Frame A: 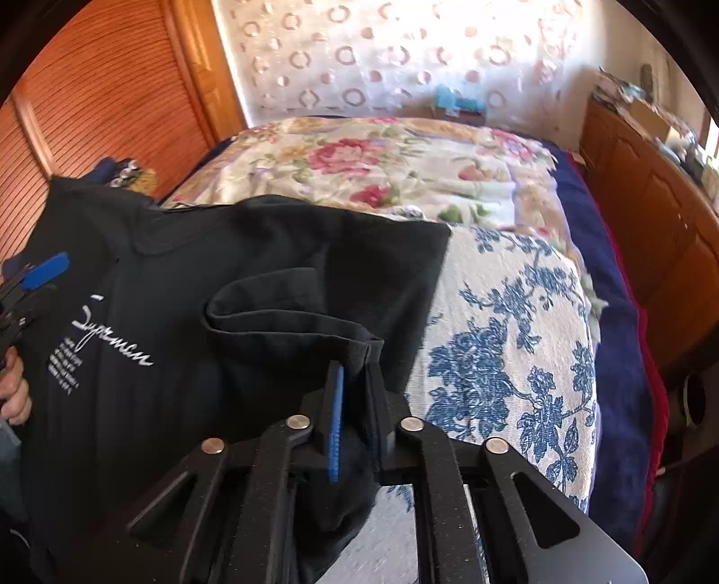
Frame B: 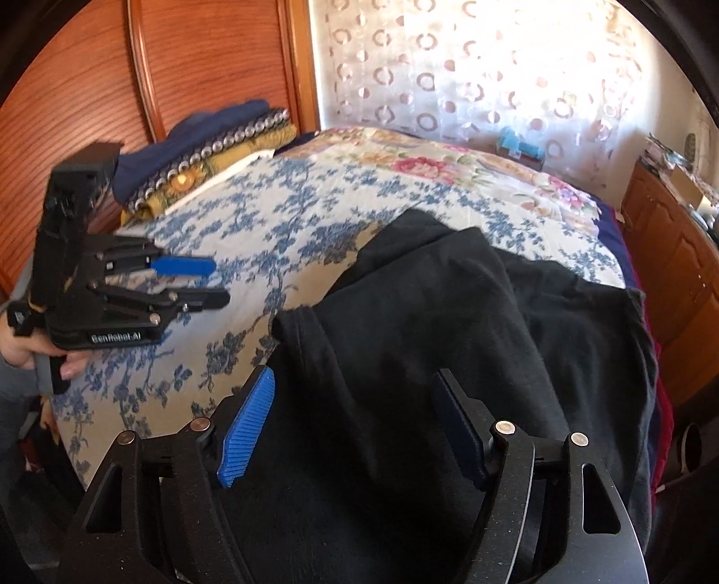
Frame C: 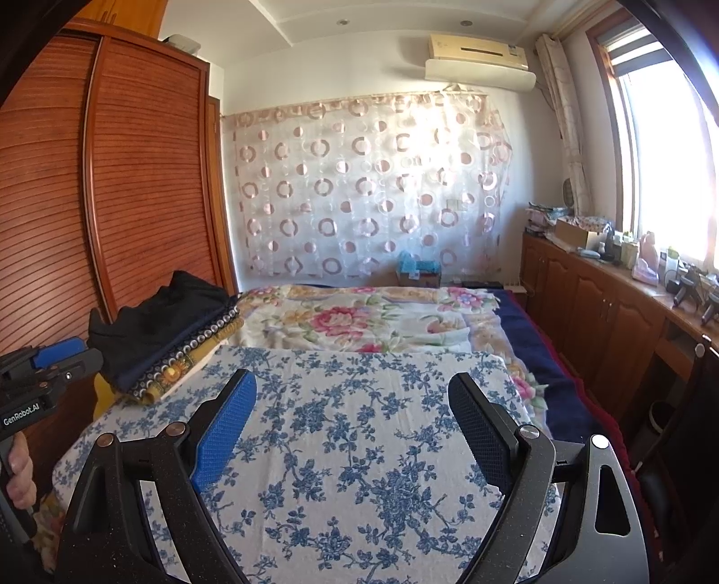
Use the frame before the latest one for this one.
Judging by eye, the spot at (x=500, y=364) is 0.117 m from the camera.
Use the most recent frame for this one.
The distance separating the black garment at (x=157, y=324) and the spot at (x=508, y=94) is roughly 2.489 m.
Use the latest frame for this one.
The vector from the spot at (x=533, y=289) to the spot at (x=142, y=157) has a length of 2.455 m.
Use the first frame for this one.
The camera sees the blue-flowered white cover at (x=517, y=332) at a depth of 0.141 m.
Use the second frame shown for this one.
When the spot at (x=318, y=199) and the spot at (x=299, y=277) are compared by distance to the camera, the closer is the spot at (x=299, y=277).
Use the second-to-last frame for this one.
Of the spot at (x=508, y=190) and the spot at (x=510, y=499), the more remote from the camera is the spot at (x=508, y=190).
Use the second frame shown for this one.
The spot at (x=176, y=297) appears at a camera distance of 0.156 m.
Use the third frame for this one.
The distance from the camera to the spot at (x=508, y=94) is 1.451 m.
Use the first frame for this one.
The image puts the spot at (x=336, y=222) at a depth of 0.185 m.
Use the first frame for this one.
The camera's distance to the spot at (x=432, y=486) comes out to 0.051 m.
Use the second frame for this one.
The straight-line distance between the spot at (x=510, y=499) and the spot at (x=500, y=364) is 0.084 m.
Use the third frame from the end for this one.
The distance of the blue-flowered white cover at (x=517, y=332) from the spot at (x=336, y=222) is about 0.137 m.
